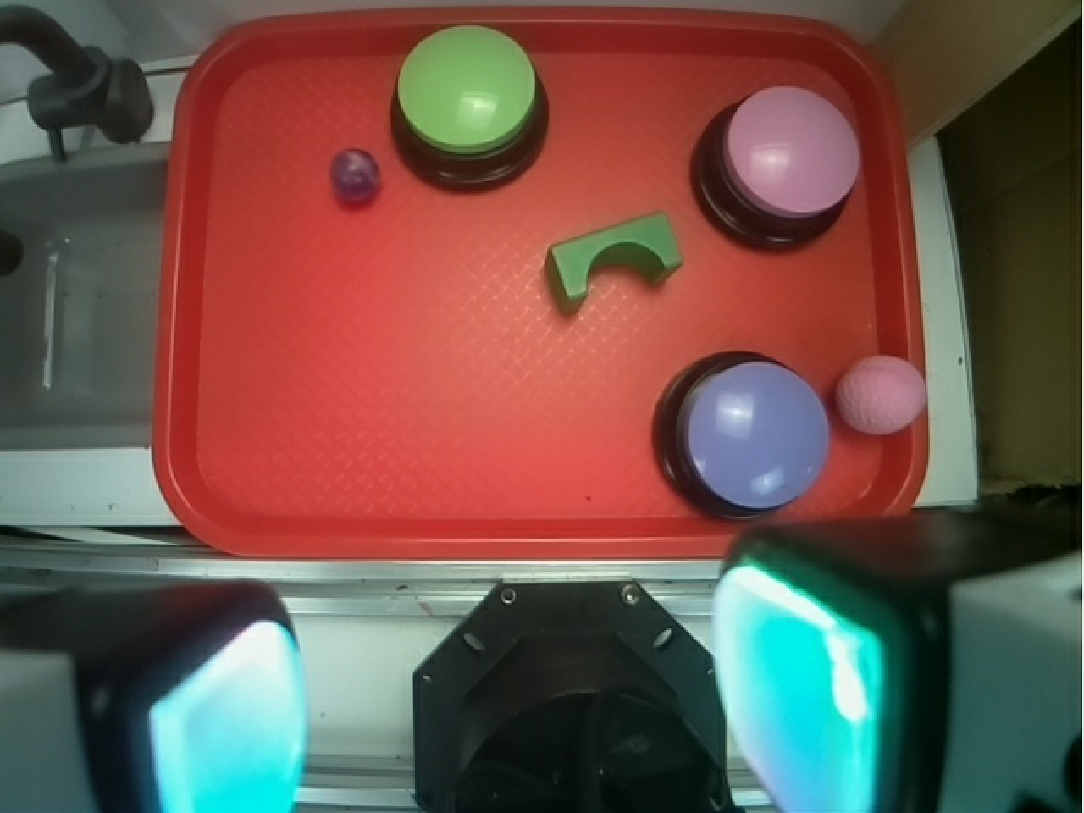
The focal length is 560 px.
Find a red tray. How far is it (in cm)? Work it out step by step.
Location: (425, 459)
Endpoints: (161, 283), (917, 283)
Size in pixels = 917 − 161 = 756 px
Physical size ≈ 41.5 cm
Depth = focal length × physical size ÷ size in pixels = 560 × 41.5 ÷ 756 = 30.7 cm
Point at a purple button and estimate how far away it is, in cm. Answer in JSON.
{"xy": [757, 434], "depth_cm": 26.5}
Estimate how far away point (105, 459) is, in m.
0.299
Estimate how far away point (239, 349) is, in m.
0.304
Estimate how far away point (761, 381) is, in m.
0.268
